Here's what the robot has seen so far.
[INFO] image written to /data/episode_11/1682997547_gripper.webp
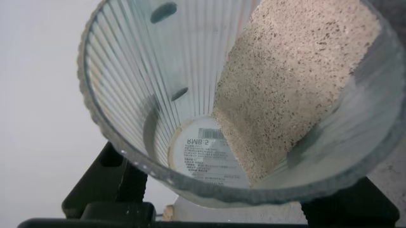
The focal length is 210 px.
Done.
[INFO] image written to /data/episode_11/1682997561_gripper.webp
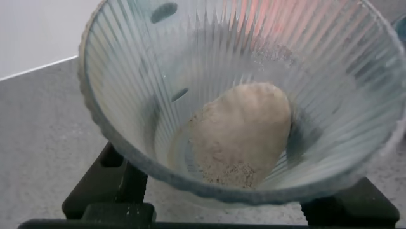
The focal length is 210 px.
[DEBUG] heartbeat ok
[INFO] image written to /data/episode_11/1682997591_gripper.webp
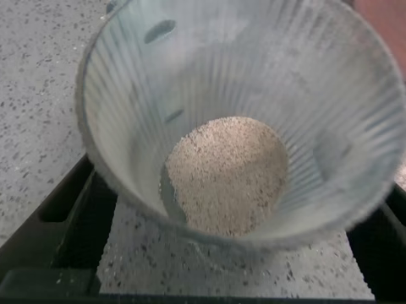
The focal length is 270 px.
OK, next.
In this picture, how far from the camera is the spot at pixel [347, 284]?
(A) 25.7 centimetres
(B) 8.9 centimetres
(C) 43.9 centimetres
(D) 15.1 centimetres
(D) 15.1 centimetres
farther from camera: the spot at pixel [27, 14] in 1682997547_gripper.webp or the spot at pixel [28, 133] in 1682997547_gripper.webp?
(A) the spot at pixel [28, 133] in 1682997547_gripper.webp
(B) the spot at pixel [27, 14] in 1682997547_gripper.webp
(A) the spot at pixel [28, 133] in 1682997547_gripper.webp
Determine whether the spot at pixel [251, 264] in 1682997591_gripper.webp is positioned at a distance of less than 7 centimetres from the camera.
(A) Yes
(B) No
(B) No
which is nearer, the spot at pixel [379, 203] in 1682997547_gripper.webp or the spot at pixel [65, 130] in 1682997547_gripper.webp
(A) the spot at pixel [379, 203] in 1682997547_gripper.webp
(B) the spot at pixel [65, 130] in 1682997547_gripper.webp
(A) the spot at pixel [379, 203] in 1682997547_gripper.webp
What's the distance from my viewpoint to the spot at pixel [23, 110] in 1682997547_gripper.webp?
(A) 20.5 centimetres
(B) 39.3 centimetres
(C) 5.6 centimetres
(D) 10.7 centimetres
(B) 39.3 centimetres
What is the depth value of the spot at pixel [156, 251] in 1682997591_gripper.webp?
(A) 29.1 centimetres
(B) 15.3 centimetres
(B) 15.3 centimetres
